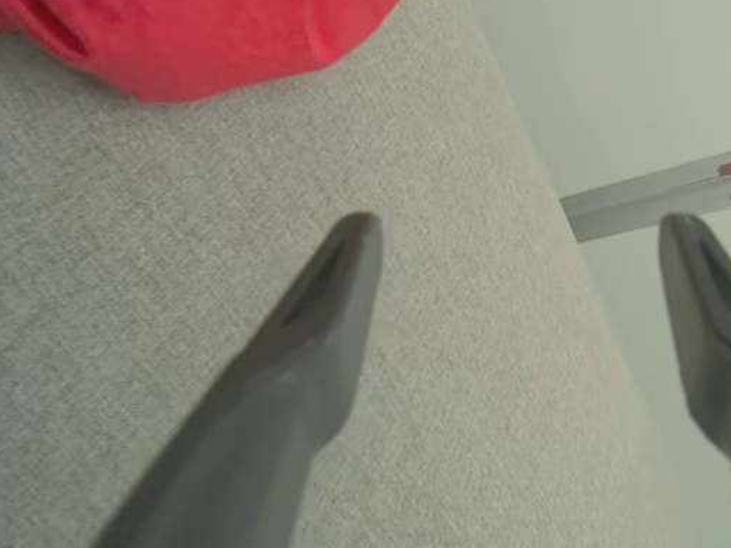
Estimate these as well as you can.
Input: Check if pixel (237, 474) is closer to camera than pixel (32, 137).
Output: Yes
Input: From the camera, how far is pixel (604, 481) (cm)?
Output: 44.3
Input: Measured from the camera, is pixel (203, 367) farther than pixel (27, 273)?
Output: Yes
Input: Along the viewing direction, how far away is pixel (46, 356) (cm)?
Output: 17.3
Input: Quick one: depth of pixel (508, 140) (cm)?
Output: 42.6
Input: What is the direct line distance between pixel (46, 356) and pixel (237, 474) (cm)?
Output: 11.7
